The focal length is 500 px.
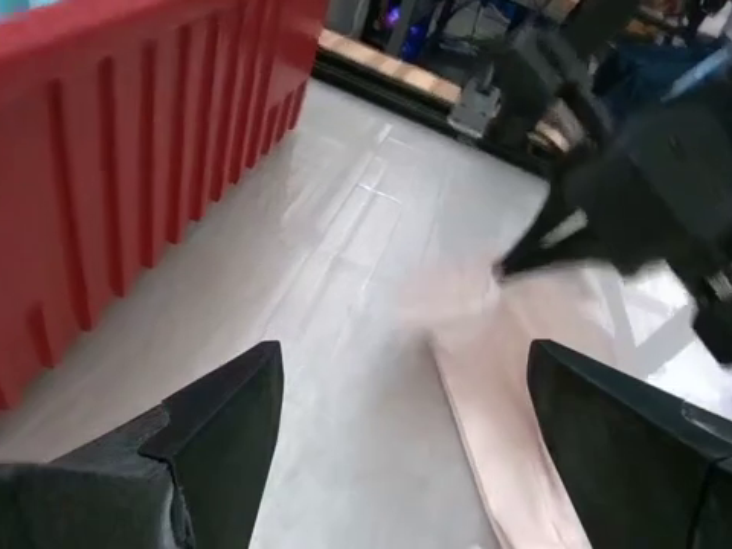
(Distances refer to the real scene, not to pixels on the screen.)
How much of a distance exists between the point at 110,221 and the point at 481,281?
33.7cm

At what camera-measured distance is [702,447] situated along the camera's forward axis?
0.199 feet

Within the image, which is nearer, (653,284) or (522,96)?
(522,96)

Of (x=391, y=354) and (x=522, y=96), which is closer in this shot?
(x=522, y=96)

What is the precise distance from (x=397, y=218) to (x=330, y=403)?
23.6 centimetres

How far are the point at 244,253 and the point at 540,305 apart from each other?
28.9 centimetres

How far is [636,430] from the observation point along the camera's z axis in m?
0.070

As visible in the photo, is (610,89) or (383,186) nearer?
(383,186)

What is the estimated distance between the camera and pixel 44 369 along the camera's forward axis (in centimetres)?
30.1

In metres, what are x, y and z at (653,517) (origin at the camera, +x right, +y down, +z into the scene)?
(0.040, 0.034, 0.068)

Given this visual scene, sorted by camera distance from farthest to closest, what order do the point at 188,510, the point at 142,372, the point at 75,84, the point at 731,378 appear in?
1. the point at 731,378
2. the point at 142,372
3. the point at 75,84
4. the point at 188,510

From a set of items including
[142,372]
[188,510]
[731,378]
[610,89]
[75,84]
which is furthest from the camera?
[610,89]

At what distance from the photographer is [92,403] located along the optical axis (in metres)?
0.297

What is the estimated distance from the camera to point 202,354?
34.3 centimetres

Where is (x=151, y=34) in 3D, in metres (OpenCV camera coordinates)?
(-0.093, -0.105, 0.214)

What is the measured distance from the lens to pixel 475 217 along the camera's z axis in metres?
0.567

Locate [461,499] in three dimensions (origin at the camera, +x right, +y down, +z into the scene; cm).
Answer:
(6.3, 15.0, 32.7)

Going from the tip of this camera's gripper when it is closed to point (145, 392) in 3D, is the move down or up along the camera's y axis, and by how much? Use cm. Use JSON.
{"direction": "down", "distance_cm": 5.5}

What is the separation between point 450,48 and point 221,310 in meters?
2.787

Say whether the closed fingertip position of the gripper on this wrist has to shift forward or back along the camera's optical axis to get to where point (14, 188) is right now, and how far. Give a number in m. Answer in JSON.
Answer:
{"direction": "forward", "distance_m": 0.086}

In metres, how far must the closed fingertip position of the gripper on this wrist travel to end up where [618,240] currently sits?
0.143

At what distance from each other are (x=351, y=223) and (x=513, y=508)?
28.9cm

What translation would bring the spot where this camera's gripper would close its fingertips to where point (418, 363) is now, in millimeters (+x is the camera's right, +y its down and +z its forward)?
(33, 51, 286)

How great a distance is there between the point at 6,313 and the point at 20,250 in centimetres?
3.4

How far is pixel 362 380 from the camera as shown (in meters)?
0.369

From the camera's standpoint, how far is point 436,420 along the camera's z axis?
1.195ft

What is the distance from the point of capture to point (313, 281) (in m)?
0.424
